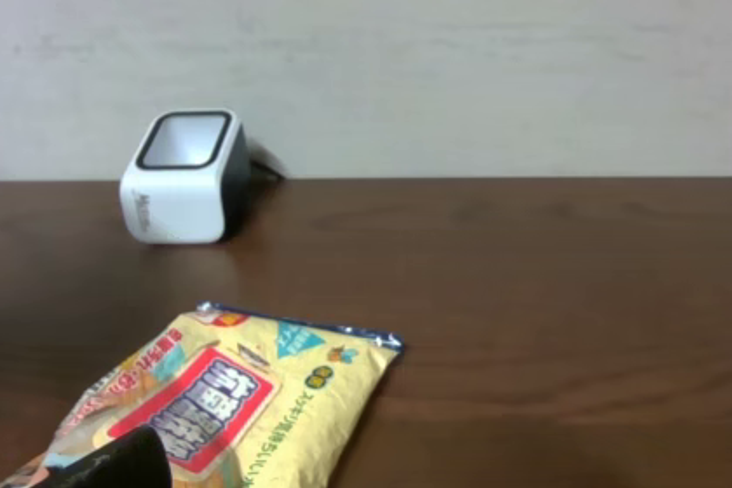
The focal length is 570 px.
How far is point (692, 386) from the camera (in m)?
0.335
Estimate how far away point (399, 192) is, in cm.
58.1
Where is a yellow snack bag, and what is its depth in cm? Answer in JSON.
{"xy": [246, 386], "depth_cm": 29.1}
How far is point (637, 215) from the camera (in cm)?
52.9
